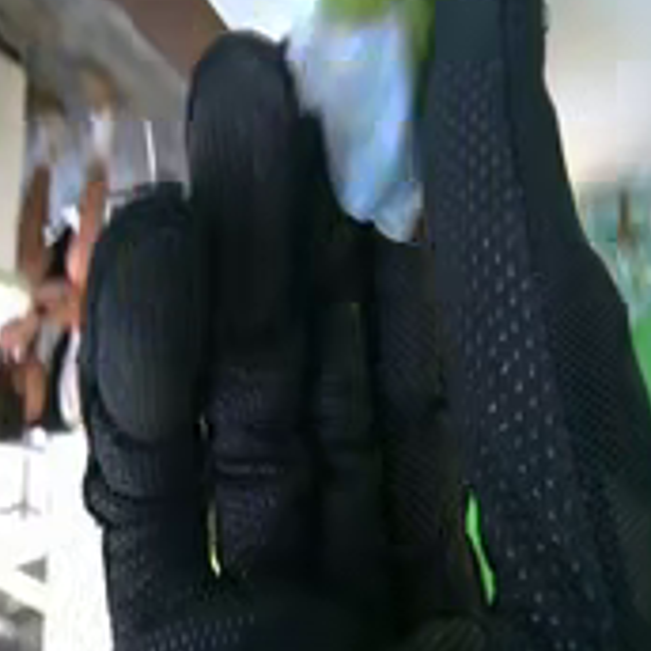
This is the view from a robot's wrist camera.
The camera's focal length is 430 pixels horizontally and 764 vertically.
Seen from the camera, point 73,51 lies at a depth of 1.82 m.
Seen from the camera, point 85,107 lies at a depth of 2.07 m.
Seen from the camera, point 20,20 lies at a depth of 1.71 m.
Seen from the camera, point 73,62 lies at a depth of 1.86 m.
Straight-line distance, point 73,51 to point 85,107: 0.28 m.
